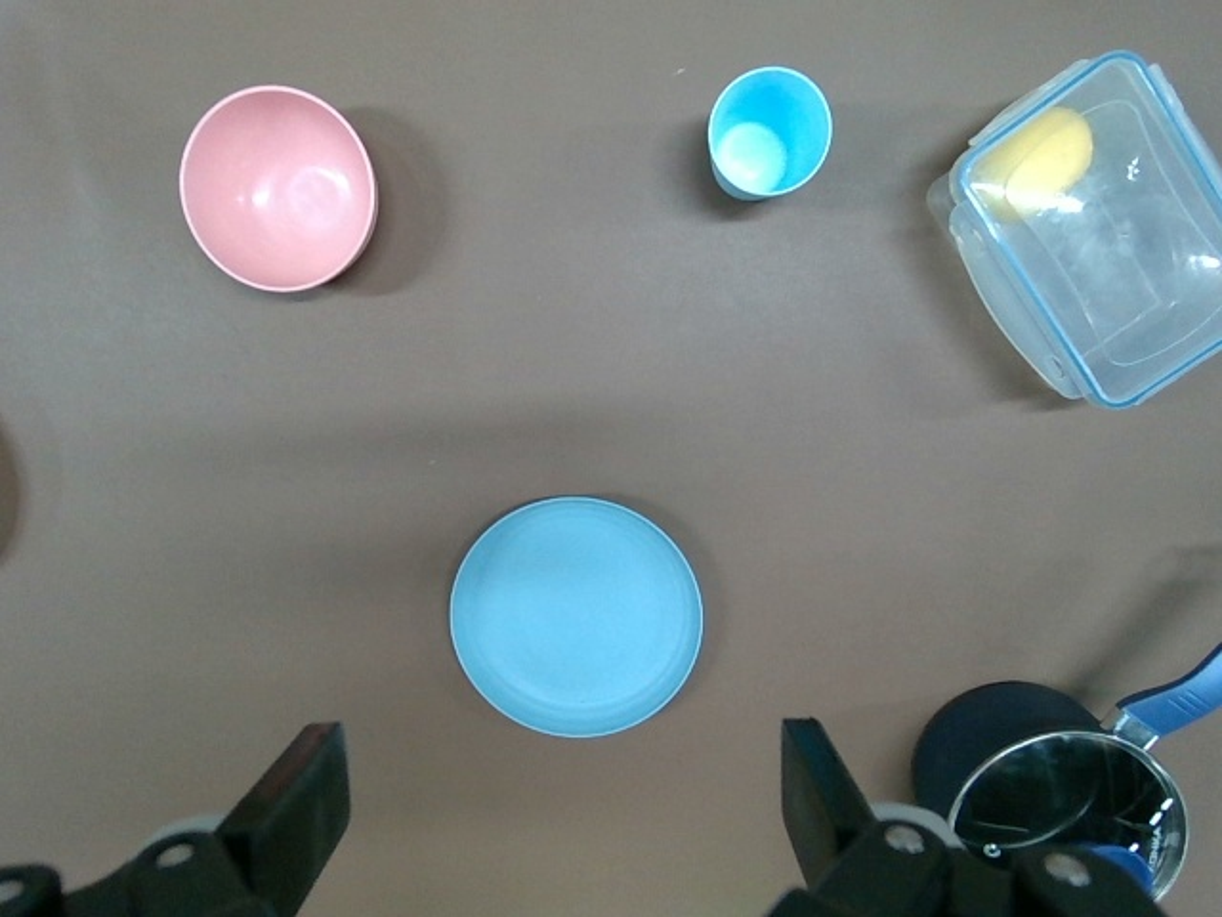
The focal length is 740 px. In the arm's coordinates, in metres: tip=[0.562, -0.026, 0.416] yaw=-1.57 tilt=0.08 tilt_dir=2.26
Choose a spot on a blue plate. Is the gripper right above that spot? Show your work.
Blue plate: pixel (575, 602)
Where the gripper would land: (628, 449)
Gap right in the image ≈ -0.044 m
Gap up in the image ≈ -0.124 m
Image right, in the arm's axes = (cos(yaw), sin(yaw)) = (cos(-1.57), sin(-1.57)) = (0.001, -1.000)
Image up, in the arm's axes = (-sin(yaw), cos(yaw)) = (1.000, 0.001)
Move = gap right · image right + gap up · image up = -0.044 · (0.001, -1.000) + (-0.124) · (1.000, 0.001) = (-0.124, 0.044) m
Target = tip + move = (0.562, -0.026) + (-0.124, 0.044) = (0.438, 0.018) m
Length of the move = √((-0.124)² + 0.044²) = 0.132 m
Lined up (within 0.02 m)? 0.132 ≥ 0.02, so no
